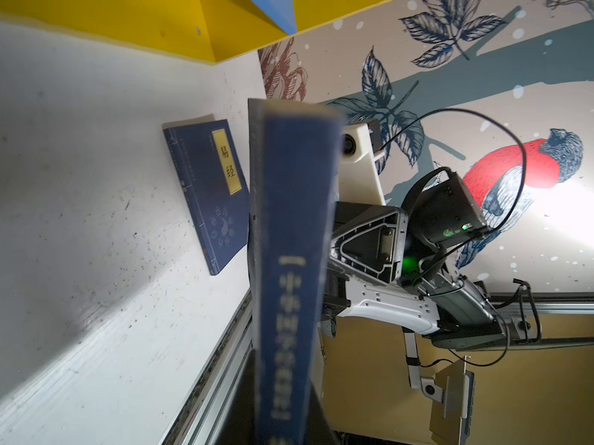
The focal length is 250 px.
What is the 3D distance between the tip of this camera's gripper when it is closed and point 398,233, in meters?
0.171

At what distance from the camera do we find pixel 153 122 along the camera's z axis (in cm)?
25.8

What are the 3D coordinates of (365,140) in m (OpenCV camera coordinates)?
(0.063, -0.072, 0.242)

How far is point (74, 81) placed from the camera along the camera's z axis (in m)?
0.181

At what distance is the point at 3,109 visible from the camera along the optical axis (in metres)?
0.138

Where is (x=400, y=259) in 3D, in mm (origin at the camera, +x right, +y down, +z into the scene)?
(93, 31, 242)

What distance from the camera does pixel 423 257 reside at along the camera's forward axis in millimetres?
329

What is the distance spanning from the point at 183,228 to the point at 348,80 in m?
0.552

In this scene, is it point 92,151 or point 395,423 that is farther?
point 395,423

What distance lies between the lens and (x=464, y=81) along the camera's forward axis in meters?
0.588

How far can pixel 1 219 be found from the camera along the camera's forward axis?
13.2 centimetres

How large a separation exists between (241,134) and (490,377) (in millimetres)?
1093

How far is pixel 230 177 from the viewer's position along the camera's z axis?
15.12 inches

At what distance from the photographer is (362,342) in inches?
39.55

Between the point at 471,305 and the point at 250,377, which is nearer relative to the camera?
the point at 250,377

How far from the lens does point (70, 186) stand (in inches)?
6.73

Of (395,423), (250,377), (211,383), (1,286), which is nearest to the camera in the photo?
(250,377)

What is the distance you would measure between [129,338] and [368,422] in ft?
4.161

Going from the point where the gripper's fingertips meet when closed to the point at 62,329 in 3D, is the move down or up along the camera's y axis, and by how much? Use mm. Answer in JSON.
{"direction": "down", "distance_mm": 20}

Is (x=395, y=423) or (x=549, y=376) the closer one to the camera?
(x=549, y=376)

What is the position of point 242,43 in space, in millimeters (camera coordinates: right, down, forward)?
(-83, -250, 362)

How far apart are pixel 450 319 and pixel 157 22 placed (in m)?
0.599

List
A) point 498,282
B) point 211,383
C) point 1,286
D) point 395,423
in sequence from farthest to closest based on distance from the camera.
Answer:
point 395,423
point 498,282
point 211,383
point 1,286

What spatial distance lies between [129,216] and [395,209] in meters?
0.238

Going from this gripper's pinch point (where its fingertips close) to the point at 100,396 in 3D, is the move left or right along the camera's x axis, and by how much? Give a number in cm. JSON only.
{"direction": "left", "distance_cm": 13.9}

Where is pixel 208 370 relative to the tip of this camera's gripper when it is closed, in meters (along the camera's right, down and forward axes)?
(-0.104, 0.128, 0.219)

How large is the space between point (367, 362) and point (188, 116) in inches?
41.43
